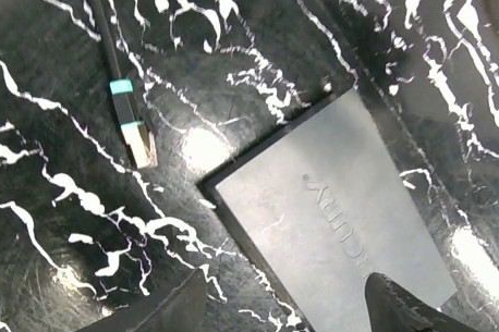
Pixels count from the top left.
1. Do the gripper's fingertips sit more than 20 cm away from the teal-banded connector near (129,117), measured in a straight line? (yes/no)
no
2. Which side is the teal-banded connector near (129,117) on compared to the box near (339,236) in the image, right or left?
left
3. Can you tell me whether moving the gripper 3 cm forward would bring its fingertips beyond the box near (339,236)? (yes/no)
no
